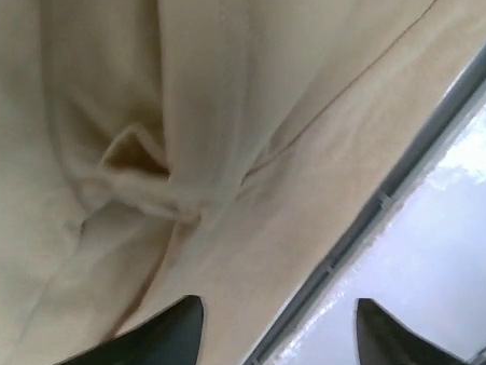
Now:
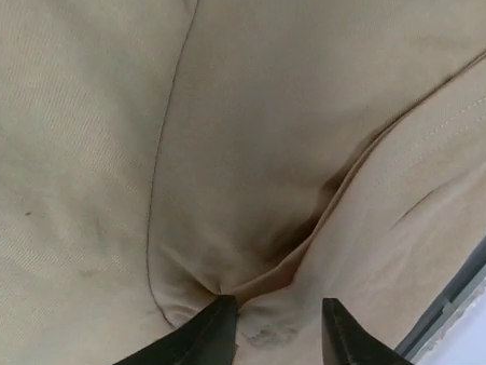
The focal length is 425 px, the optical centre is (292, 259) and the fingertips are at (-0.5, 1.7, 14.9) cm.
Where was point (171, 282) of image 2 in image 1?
[83, 140]
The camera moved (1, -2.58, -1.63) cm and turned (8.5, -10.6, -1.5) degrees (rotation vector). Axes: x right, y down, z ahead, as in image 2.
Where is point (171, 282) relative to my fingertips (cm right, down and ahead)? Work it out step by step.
Same point in image 1: (83, 140)
Lens distortion: small
Without the rotation = (83, 140) rotated by (-8.5, 10.6, 1.5) degrees = (180, 208)
Parallax in y = 208 − 282 = -74 px
Pixels from centre = 208 − 259 = -51 px
Depth = (focal length × move down − pixels from centre × move ahead) ÷ parallax = (425 × (-2.58) − (-51) × (-1.63)) ÷ (-74) = (-1096.5 − 83.13) ÷ (-74) = -1179.63 ÷ (-74) = 15.9 cm
Right of the camera = (x − centre x) × depth ÷ focal length = (171 − 292) × 15.9 ÷ 425 = -4.5 cm
Down from the camera = (y − centre y) × depth ÷ focal length = (282 − 259) × 15.9 ÷ 425 = 0.9 cm
Offset = (right, down, depth) − fingertips = (-4.5, 0.9, 15.9) − (-0.5, 1.7, 14.9) = (-4.0, -0.8, 1.0) cm
If I closed now, would that point be between the fingertips? maybe
